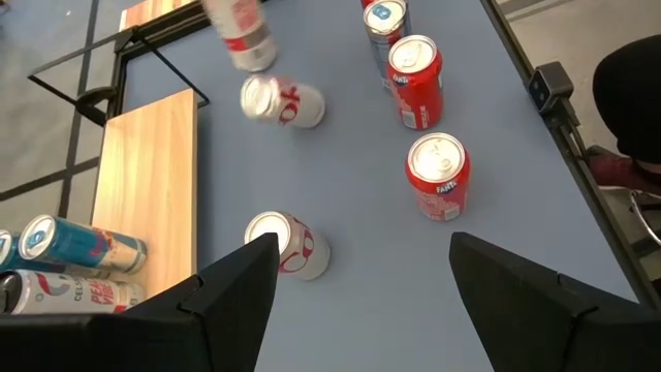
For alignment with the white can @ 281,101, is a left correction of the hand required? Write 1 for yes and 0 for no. 1
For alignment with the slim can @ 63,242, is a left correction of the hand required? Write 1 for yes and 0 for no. 1
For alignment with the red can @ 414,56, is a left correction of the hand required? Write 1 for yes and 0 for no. 0
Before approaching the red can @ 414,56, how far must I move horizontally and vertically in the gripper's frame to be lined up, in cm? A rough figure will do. 8 cm to the right / 7 cm up.
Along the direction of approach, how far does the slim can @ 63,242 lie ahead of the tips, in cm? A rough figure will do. 23 cm.
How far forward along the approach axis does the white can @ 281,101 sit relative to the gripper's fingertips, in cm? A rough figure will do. 37 cm.
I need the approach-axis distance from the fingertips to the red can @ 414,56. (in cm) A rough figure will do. 31 cm.
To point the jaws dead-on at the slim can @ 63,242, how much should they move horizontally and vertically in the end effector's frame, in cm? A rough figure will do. 32 cm to the left / 13 cm down.
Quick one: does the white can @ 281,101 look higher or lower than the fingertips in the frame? Higher.
